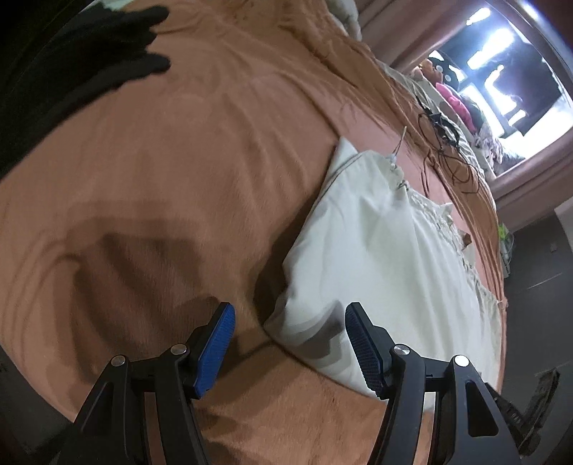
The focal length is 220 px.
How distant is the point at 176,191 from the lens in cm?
14.7

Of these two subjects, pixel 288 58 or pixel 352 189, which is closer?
pixel 352 189

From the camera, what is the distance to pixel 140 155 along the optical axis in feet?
0.461

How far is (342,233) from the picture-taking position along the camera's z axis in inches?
7.13

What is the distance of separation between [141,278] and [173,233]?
3.8 cm

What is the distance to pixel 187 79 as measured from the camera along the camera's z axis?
200mm

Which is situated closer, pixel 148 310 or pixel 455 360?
pixel 455 360

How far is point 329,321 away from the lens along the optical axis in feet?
0.451

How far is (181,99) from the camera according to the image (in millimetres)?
182

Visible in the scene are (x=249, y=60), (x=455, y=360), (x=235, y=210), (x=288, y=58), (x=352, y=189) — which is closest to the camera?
(x=455, y=360)

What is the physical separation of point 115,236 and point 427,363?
18.4 cm

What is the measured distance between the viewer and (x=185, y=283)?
12.9 cm

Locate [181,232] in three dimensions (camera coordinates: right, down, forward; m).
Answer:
(-0.073, -0.010, 0.140)

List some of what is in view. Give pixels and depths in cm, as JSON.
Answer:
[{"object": "bed", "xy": [161, 178], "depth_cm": 14.4}]

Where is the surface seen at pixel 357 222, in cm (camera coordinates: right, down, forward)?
(6.7, -2.4, 20.5)

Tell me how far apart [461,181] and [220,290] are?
0.885 meters

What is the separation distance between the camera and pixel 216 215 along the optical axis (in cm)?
15.7

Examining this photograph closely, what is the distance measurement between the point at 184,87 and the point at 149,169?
141 millimetres
